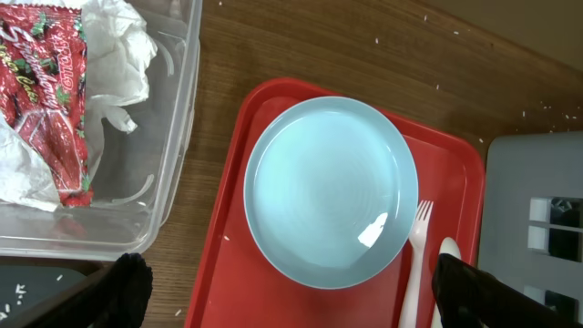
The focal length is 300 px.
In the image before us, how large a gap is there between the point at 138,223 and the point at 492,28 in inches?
18.76

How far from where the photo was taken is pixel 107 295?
74mm

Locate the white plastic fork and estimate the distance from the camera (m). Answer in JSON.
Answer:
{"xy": [419, 239], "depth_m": 0.327}

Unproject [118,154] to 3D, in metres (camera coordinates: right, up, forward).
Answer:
(-0.147, 0.009, 0.250)

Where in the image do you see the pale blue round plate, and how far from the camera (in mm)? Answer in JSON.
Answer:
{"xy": [330, 189], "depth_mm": 303}

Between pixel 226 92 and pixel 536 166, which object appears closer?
pixel 226 92

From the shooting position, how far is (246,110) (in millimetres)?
270

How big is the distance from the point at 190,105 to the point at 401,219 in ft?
0.789

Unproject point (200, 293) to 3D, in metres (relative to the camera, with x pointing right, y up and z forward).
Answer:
(-0.080, -0.113, 0.258)

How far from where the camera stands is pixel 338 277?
11.44 inches

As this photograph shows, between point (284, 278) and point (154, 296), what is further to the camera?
point (284, 278)

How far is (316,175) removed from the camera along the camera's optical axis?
0.299 meters

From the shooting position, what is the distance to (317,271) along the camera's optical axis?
289 millimetres

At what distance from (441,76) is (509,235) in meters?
0.202

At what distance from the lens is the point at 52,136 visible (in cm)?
20.3

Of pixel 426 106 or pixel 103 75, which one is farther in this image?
pixel 426 106

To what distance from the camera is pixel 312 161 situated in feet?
0.978

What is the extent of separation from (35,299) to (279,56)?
29.4 cm

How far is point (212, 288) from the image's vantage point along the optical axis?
268 mm

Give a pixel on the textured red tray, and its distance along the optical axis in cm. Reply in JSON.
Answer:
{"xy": [264, 114], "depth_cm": 28.9}

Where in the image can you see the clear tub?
(178, 137)
